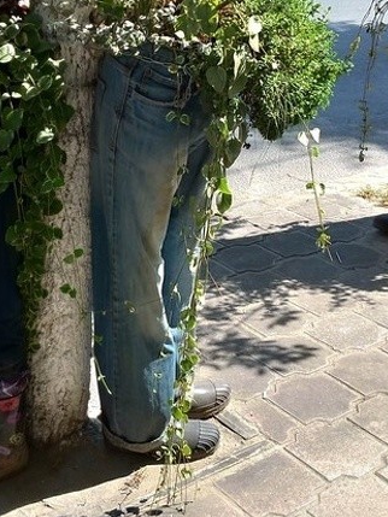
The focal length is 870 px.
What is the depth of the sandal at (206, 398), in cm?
294.9
